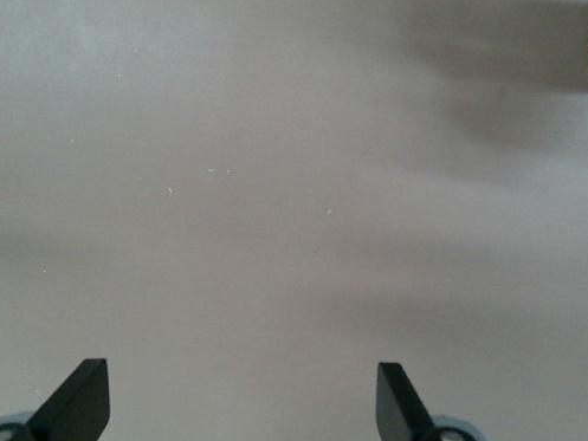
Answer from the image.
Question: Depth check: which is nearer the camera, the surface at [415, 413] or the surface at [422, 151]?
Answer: the surface at [415, 413]

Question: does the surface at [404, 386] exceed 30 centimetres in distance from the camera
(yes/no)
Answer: no

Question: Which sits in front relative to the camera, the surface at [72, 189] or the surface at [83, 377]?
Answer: the surface at [83, 377]

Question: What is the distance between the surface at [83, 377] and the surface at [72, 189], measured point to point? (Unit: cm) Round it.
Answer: roughly 46 centimetres

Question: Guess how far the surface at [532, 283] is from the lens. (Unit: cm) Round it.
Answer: roughly 59 centimetres

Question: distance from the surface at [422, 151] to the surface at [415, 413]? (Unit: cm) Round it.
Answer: roughly 46 centimetres

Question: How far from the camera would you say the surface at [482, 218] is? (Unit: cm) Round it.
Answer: roughly 56 centimetres

